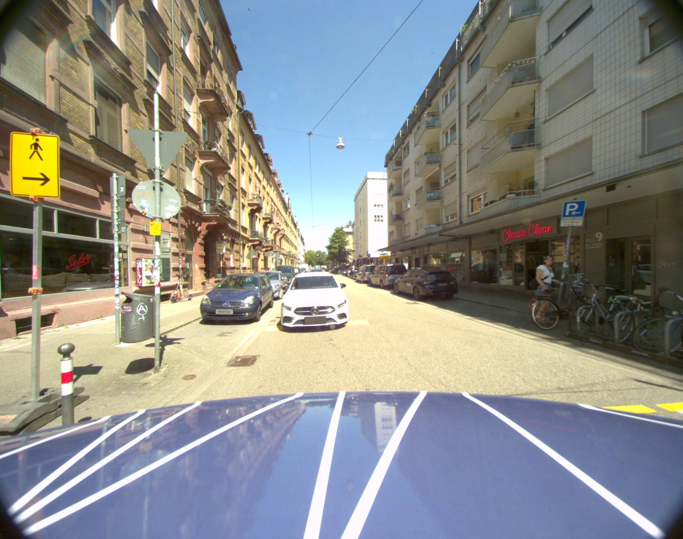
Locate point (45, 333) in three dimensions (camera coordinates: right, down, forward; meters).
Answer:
(-7.09, 1.46, 5.73)

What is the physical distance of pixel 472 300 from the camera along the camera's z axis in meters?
11.0

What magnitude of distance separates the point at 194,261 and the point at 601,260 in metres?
17.6

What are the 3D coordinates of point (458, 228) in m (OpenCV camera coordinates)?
(6.50, -2.47, 13.46)

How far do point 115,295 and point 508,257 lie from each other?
55.2 feet

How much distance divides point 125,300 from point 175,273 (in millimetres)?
3036

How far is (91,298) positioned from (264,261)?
22065 millimetres

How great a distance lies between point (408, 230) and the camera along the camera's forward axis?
2552 centimetres

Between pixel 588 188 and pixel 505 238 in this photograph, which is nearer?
pixel 588 188

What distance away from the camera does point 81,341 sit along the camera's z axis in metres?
5.44

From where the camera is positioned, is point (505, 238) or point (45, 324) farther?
point (505, 238)

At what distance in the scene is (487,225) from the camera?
11.8 meters

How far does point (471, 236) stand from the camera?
15.4 m

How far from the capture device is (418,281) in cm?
1164

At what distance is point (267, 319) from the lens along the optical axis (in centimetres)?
811

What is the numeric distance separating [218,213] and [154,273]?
7257 mm

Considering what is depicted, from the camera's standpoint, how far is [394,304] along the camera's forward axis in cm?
1096

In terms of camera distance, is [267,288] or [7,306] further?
[267,288]

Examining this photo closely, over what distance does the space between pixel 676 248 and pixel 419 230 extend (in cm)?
1628

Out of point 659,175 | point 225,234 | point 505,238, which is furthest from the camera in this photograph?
point 225,234

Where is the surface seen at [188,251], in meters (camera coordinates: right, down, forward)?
(-8.46, -1.10, 13.16)

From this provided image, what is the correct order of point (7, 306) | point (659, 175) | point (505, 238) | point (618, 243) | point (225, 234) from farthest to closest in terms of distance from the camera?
point (225, 234) → point (505, 238) → point (618, 243) → point (659, 175) → point (7, 306)

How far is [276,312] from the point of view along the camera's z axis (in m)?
9.43
